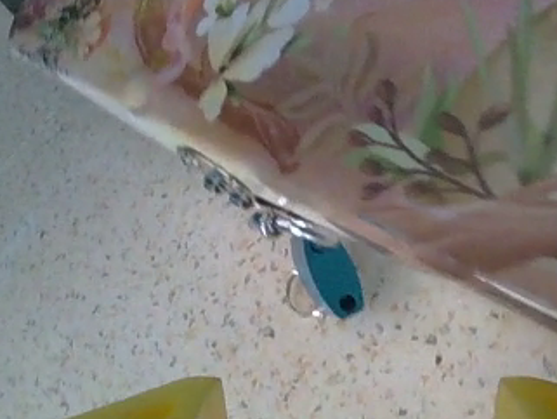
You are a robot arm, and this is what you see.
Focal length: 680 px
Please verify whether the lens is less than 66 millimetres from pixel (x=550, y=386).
no
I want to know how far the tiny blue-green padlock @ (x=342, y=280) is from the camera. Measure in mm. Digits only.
190
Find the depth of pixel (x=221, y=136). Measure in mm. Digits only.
127
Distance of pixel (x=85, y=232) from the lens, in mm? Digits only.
319
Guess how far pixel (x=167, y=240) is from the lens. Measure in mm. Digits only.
275
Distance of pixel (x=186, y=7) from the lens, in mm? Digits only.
153
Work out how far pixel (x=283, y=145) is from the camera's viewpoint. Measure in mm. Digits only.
114
